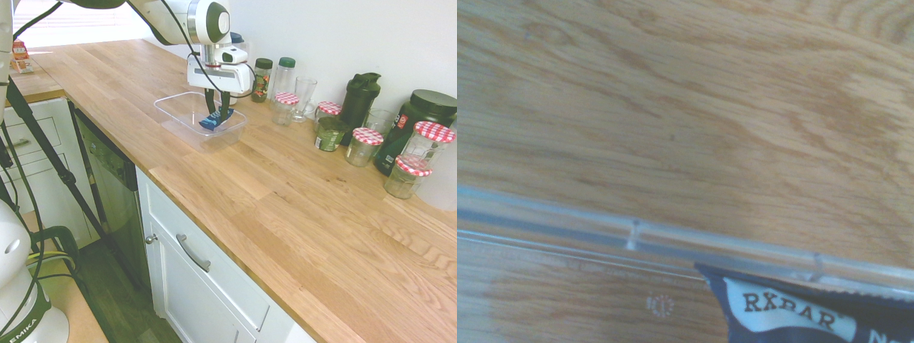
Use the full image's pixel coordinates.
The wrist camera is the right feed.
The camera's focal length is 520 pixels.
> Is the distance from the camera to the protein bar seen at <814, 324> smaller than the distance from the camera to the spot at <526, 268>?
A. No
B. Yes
B
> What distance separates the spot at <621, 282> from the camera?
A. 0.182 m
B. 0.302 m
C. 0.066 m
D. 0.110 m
A
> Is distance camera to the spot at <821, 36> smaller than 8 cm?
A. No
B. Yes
A
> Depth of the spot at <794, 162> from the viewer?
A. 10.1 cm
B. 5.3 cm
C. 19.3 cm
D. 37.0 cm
C
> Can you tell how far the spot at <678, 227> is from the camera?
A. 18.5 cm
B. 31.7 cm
A
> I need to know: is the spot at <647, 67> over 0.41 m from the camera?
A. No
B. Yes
A
